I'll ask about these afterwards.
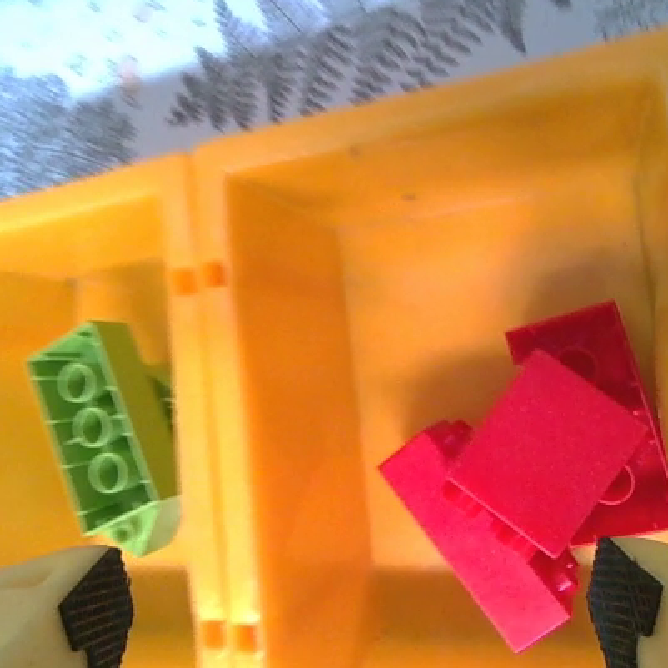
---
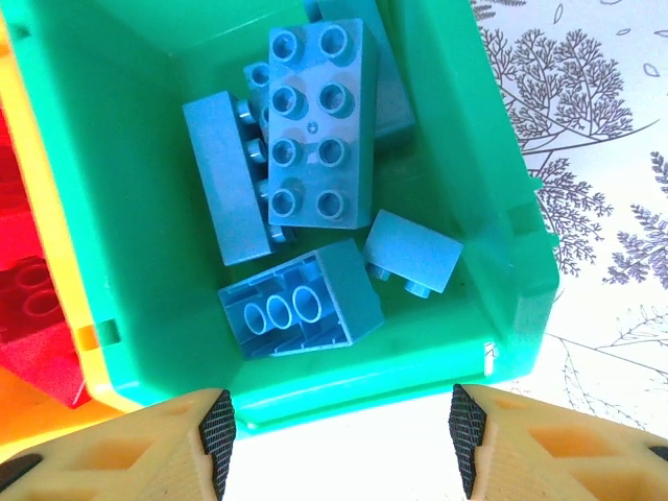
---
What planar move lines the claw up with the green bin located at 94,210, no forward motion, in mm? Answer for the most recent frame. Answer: left 69 millimeters, up 34 millimeters
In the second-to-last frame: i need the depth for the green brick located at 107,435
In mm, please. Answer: ~211 millimeters
